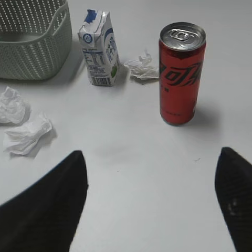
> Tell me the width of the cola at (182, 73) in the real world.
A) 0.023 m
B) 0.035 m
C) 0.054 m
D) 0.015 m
C) 0.054 m
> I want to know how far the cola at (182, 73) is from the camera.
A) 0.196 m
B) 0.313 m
B) 0.313 m
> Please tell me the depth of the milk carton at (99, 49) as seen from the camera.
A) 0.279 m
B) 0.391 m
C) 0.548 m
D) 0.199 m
B) 0.391 m
